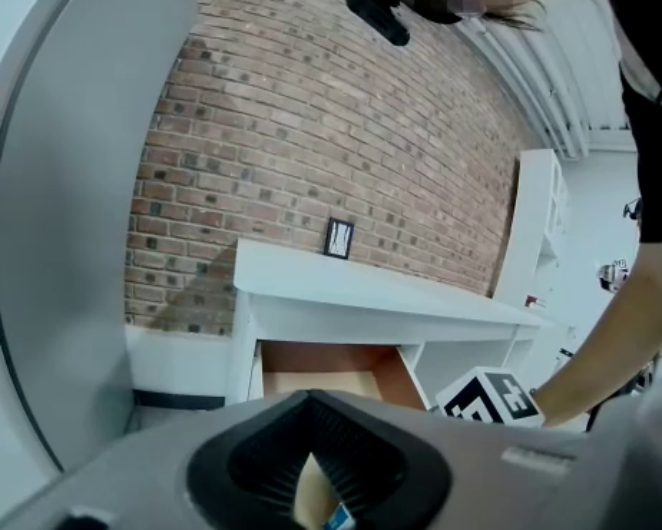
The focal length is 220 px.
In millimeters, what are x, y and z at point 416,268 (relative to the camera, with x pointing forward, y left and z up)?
(1115, -449, -15)

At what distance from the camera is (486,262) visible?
1.434 metres

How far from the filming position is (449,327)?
0.383 m

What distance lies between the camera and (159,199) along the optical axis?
0.576m

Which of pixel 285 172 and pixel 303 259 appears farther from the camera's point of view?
pixel 285 172

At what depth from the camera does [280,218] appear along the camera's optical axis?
769 millimetres

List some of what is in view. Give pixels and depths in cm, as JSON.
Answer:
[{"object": "drawer", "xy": [327, 361], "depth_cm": 39.0}]

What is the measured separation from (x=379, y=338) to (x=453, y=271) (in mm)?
1160

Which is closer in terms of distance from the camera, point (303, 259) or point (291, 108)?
point (303, 259)

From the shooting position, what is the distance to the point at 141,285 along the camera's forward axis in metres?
0.586

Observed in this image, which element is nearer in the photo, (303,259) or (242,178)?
(303,259)

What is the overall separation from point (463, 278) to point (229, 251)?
1.383 meters

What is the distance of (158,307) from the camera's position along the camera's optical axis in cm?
62.4

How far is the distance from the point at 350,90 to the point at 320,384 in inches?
41.35

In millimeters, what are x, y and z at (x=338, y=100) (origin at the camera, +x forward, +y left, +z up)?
(775, -46, 666)

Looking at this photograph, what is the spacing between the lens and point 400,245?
103.8cm

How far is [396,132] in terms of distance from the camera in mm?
915

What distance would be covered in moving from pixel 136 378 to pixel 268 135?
1089 mm
